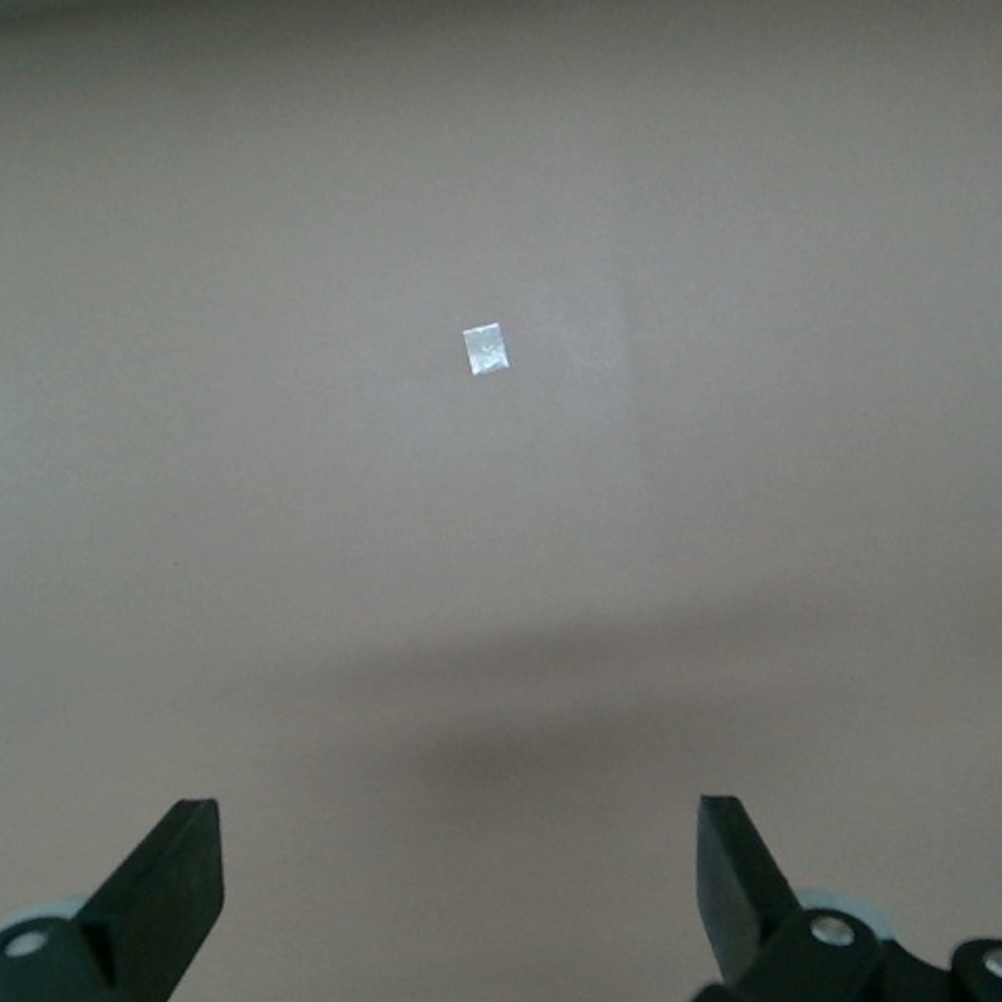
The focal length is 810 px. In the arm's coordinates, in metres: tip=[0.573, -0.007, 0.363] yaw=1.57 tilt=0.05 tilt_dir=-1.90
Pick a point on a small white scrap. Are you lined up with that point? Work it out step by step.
Small white scrap: pixel (487, 351)
Going straight down, the gripper lands at: (519, 563)
Gap right in the picture ≈ -0.018 m
Gap up in the picture ≈ 0.139 m
Picture right, in the arm's axes = (cos(yaw), sin(yaw)) = (cos(1.57), sin(1.57)) = (0.001, 1.000)
Picture up, in the arm's axes = (-sin(yaw), cos(yaw)) = (-1.000, 0.001)
Move = gap right · picture right + gap up · picture up = -0.018 · (0.001, 1.000) + 0.139 · (-1.000, 0.001) = (-0.139, -0.018) m
Goal = tip + move = (0.573, -0.007) + (-0.139, -0.018) = (0.434, -0.025) m
Distance to move = √((-0.139)² + (-0.018)²) = 0.140 m
Lined up (within 0.02 m)? 0.140 ≥ 0.02, so no
